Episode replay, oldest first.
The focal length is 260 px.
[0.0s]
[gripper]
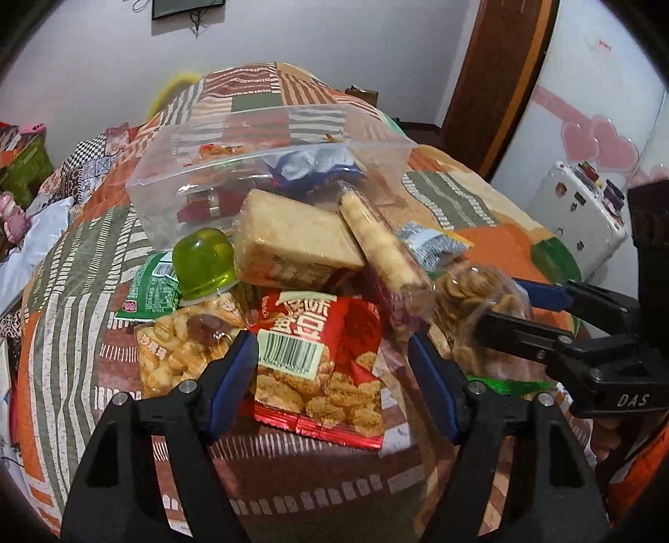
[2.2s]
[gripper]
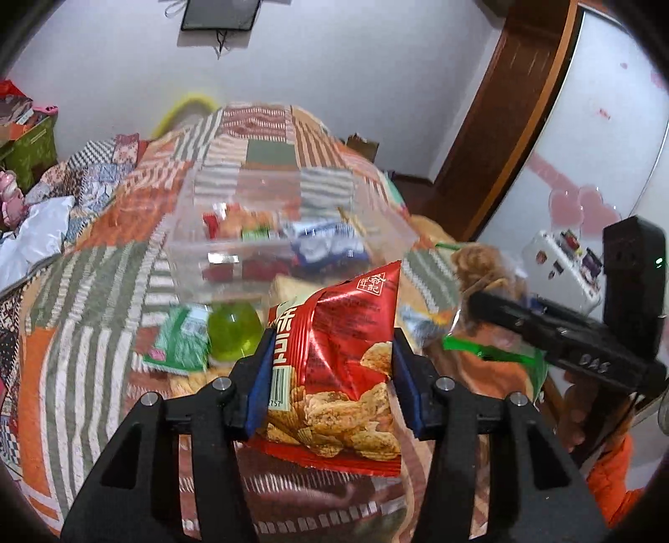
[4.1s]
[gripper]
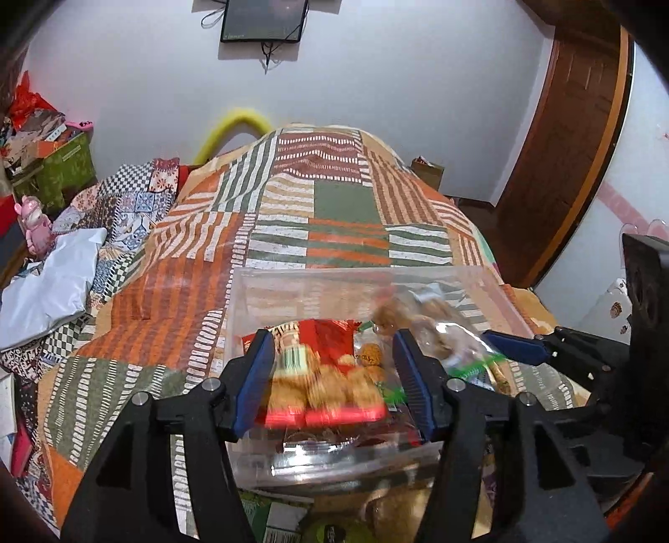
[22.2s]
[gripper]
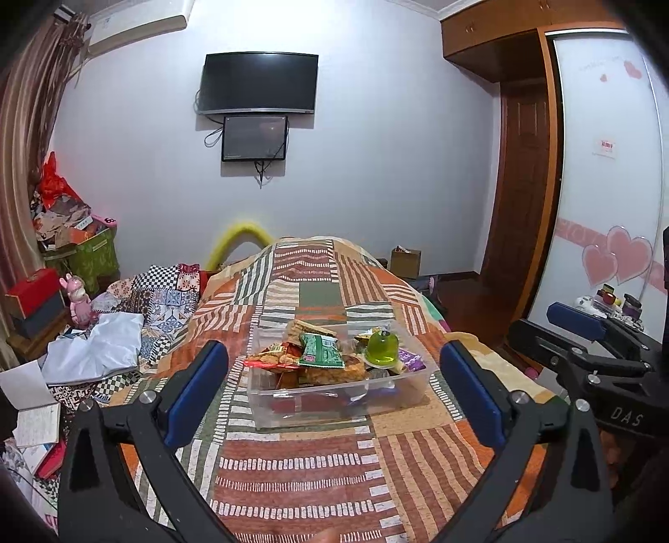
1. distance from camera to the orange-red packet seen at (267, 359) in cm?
approximately 32.1 centimeters
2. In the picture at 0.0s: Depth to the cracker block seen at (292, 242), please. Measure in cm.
approximately 13.9 centimeters
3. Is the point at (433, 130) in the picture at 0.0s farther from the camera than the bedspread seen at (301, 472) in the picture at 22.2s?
yes
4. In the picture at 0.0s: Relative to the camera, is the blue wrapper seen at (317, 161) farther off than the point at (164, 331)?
yes
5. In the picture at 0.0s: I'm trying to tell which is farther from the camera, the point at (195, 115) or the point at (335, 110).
the point at (195, 115)
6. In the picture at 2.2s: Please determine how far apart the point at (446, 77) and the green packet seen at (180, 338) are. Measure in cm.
approximately 237.6 centimeters
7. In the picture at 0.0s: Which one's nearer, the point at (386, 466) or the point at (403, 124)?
the point at (386, 466)
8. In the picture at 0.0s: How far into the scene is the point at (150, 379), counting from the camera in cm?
approximately 10.3 centimeters
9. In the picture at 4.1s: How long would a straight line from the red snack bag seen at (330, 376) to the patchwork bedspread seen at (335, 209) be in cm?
approximately 32.6 centimeters
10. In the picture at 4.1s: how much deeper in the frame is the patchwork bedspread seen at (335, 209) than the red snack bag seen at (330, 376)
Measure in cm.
approximately 28.8 centimeters
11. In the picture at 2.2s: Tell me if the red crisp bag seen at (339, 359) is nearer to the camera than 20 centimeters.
yes
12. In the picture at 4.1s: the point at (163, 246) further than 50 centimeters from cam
no
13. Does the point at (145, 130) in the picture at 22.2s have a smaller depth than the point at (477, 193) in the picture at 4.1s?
yes
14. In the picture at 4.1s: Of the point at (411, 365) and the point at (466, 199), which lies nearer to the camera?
the point at (411, 365)
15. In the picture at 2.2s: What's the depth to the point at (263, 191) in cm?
approximately 39.4 centimeters
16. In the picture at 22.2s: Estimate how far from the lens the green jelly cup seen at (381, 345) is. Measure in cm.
approximately 34.3 centimeters
